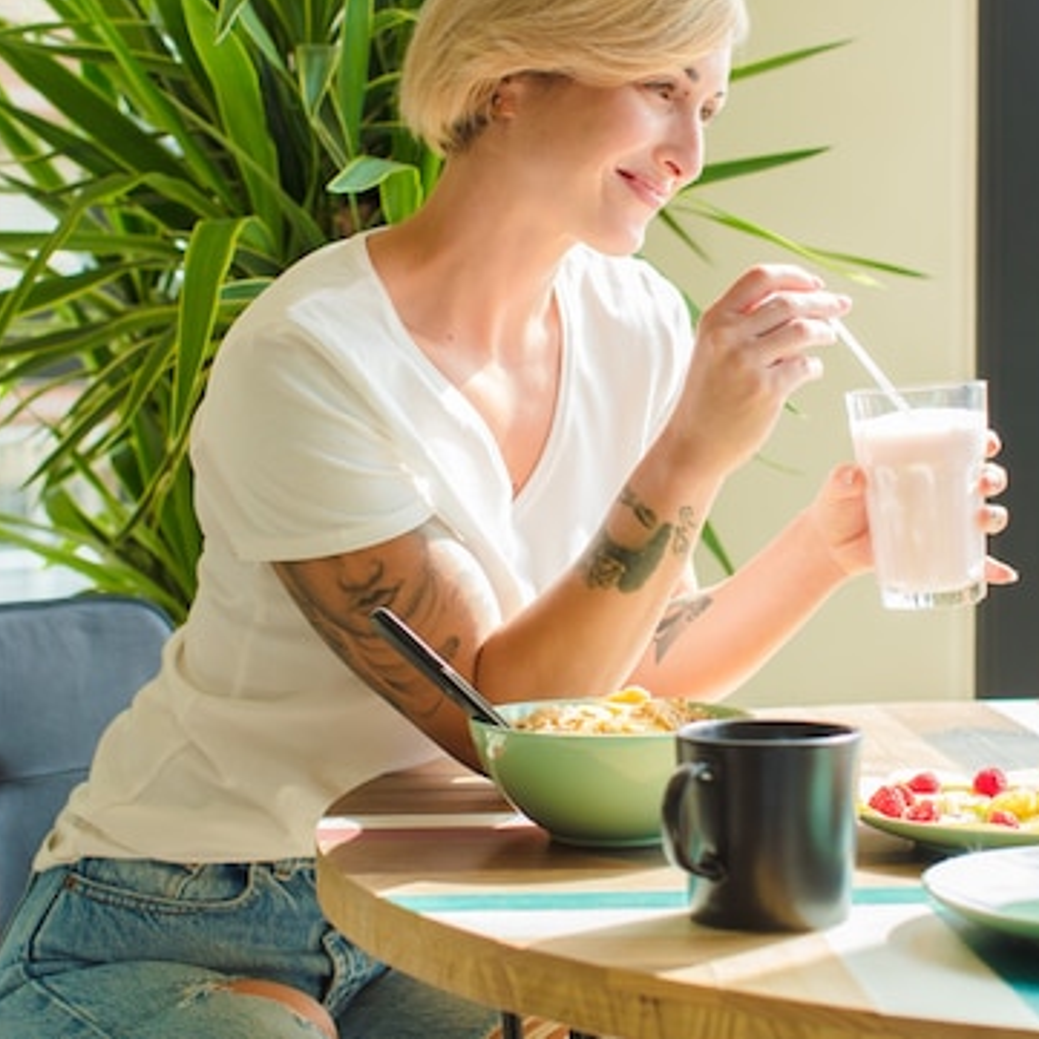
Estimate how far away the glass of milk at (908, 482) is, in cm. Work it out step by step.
Opposite edges: (914, 388), (930, 609)
Actual size ≈ 15.3 cm
Apparent size = √((930 - 914)² + (609 - 388)²) = 222 px
Focal length ≈ 2180 px
Depth = focal length · actual size / apparent size = 2180 · 15.3 / 222 = 150.2 cm
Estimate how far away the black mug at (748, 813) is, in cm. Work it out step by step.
Opposite edges: (760, 718), (760, 933)
Actual size ≈ 10.0 cm
Apparent size = 933 - 718 = 215 px
Depth = focal length · actual size / apparent size = 2180 · 10.0 / 215 = 101.4 cm
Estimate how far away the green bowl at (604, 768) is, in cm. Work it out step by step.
Opposite edges: (498, 712), (739, 712)
Actual size ≈ 13.2 cm
Apparent size = 739 - 498 = 241 px
Depth = focal length · actual size / apparent size = 2180 · 13.2 / 241 = 119.4 cm
